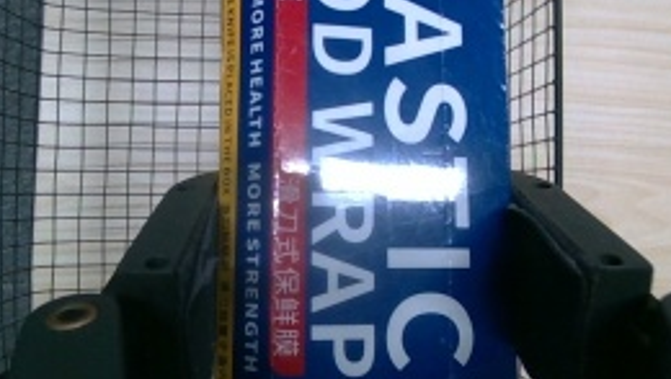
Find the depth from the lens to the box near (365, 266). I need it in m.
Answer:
Around 0.077 m
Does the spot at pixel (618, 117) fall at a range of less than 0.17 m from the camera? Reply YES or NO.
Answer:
NO
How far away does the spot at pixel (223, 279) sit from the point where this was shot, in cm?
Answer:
Around 7.9 cm
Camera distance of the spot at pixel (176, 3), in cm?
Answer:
Around 34.5 cm
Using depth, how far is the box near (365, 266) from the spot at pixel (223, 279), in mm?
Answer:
Around 20 mm
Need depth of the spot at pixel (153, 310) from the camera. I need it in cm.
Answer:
Around 6.7 cm
